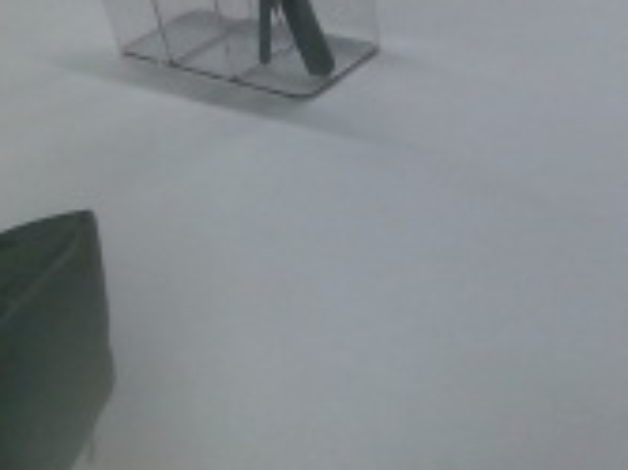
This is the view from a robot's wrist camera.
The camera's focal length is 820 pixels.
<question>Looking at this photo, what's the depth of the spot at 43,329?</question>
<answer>7.9 centimeters.</answer>
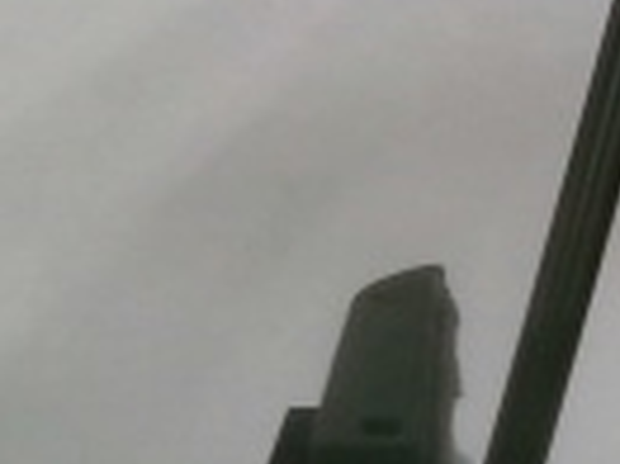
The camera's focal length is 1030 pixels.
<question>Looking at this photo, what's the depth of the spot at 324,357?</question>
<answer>22.2 centimeters.</answer>
